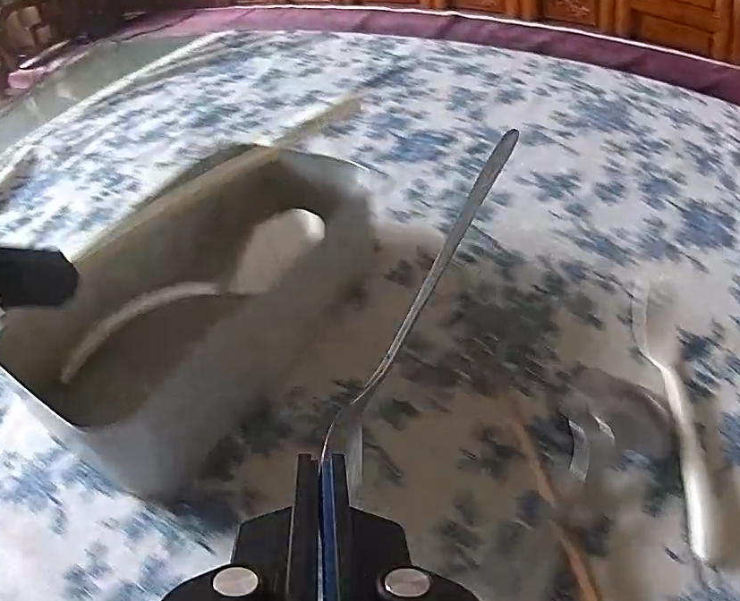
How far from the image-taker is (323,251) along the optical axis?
0.270 meters

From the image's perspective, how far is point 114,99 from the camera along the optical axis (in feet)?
2.034

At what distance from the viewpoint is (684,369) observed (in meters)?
0.251

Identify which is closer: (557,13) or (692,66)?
(692,66)

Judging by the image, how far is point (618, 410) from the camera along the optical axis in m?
0.238

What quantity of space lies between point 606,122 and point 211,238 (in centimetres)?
35.9

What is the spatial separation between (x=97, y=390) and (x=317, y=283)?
133 mm

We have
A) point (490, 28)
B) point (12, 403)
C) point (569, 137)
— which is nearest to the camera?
point (12, 403)

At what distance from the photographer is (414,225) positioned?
13.84 inches

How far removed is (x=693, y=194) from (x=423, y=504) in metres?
0.319

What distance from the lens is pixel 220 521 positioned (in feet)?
0.697

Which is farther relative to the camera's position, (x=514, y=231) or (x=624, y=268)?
(x=514, y=231)

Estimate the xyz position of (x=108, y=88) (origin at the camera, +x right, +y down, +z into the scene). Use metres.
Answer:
(-0.353, -0.301, 0.661)

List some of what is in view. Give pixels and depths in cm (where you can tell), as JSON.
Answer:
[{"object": "metal utensil", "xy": [429, 271]}, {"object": "clear plastic fork", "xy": [671, 387]}, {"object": "thin stick", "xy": [576, 564], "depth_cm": 18.7}, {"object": "tray", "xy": [197, 414], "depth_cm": 21.7}, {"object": "white spoon", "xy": [233, 280], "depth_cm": 30.9}]

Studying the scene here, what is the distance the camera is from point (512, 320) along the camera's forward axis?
28.5 cm

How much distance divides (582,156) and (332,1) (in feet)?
3.916

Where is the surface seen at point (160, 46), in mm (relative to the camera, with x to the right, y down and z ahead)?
(-331, -422, 788)

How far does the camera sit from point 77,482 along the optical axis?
0.748ft
